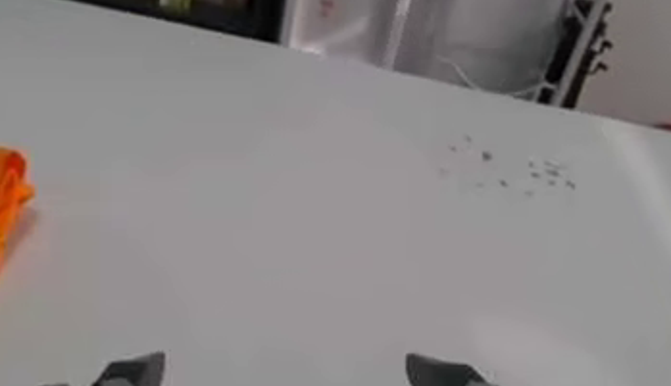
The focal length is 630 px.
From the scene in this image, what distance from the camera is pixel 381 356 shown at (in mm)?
332

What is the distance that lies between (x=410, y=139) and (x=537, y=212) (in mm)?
123

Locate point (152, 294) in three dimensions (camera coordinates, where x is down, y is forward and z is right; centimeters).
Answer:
(5.5, 33.1, -9.9)

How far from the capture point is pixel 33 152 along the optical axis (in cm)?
41.9

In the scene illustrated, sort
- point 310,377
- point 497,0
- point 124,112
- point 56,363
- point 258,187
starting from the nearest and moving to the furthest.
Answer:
point 56,363, point 310,377, point 258,187, point 124,112, point 497,0

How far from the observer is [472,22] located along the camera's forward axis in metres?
1.92

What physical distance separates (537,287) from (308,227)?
0.15 m

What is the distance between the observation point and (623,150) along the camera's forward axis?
0.62 m

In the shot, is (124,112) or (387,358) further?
(124,112)

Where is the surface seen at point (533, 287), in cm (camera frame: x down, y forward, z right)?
(6.0, 41.1, 12.3)

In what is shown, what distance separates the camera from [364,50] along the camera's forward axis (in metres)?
1.66

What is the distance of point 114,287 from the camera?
33.0cm

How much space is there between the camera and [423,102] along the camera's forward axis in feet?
2.05

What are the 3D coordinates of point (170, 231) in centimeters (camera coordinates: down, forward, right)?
(2.4, 37.9, -10.2)

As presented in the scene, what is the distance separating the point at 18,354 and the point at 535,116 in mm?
529

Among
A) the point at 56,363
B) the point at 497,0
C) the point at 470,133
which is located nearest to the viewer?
the point at 56,363

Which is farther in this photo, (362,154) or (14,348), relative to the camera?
(362,154)

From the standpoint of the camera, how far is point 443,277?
0.40 metres

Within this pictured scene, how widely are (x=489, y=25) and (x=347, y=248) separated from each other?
1658 millimetres

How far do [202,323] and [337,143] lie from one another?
0.779ft

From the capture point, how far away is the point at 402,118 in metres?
0.59

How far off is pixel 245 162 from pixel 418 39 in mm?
1490

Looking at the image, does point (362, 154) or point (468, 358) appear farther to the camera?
point (362, 154)
